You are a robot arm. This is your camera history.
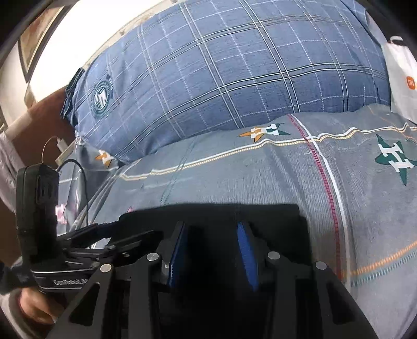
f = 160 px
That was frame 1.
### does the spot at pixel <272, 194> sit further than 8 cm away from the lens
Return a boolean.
true

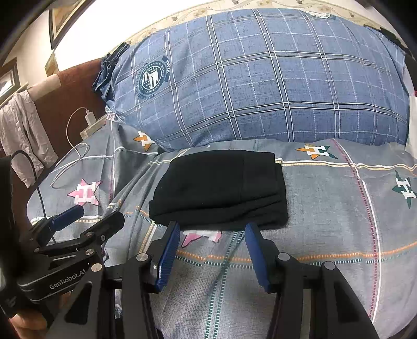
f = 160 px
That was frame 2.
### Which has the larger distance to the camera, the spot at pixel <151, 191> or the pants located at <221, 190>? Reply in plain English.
Out of the spot at pixel <151, 191> and the pants located at <221, 190>, the one further from the camera is the spot at pixel <151, 191>.

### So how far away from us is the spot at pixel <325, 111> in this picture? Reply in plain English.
From the viewpoint of this photo, the spot at pixel <325, 111> is 32.3 cm away.

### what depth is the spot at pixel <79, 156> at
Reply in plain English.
The image puts the spot at pixel <79, 156> at a depth of 37.8 cm.

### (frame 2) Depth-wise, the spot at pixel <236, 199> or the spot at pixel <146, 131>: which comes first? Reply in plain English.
Of the spot at pixel <236, 199> and the spot at pixel <146, 131>, the lower depth value goes to the spot at pixel <236, 199>.

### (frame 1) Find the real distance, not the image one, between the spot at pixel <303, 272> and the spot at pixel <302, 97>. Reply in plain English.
The distance of the spot at pixel <303, 272> from the spot at pixel <302, 97> is about 38.0 cm.

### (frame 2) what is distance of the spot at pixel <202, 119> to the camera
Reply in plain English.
Relative to the camera, the spot at pixel <202, 119> sits at a depth of 44.3 cm.

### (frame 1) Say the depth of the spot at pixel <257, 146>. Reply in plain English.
The spot at pixel <257, 146> sits 25.3 cm from the camera.

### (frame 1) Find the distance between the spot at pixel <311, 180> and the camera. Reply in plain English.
The image puts the spot at pixel <311, 180> at a depth of 15.9 cm.

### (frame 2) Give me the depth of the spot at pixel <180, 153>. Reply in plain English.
The image puts the spot at pixel <180, 153> at a depth of 47.9 cm.

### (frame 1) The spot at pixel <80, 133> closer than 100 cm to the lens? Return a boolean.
true

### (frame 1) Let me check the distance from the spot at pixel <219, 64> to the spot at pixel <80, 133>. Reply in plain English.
As the crow flies, the spot at pixel <219, 64> to the spot at pixel <80, 133> is 61.1 cm.

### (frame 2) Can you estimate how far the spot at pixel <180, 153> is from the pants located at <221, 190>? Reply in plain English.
As the crow flies, the pants located at <221, 190> to the spot at pixel <180, 153> is 30.0 cm.

